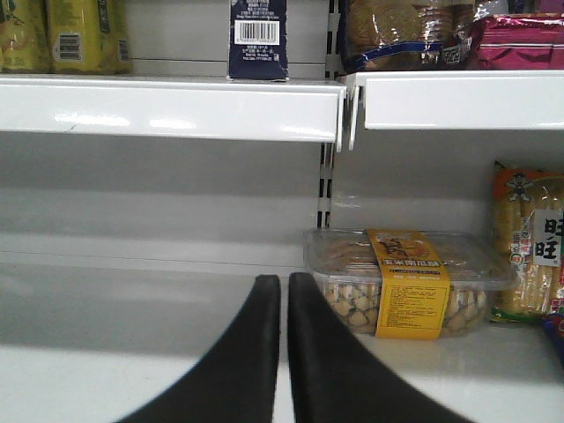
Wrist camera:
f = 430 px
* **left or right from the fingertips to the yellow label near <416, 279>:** Right
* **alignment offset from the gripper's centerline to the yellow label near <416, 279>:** Right by 15 centimetres; down by 18 centimetres
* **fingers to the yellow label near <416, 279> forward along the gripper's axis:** 31 centimetres
